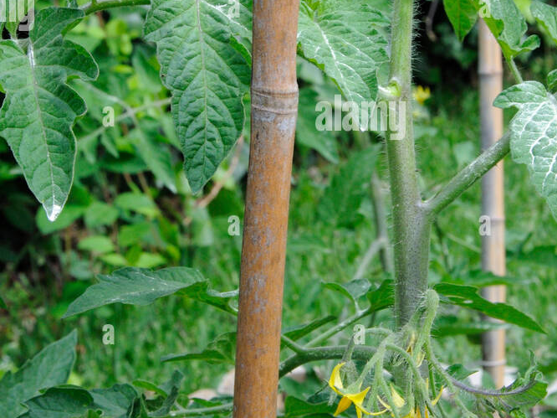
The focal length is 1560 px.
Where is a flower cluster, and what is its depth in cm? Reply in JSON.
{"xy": [416, 395], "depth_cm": 73.4}
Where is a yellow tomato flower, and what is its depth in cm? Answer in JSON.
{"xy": [348, 395], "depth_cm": 71.1}
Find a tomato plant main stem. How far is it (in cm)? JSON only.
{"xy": [409, 297], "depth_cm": 77.9}
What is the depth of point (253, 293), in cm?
69.4
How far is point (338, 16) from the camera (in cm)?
74.1
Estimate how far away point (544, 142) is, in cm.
69.0
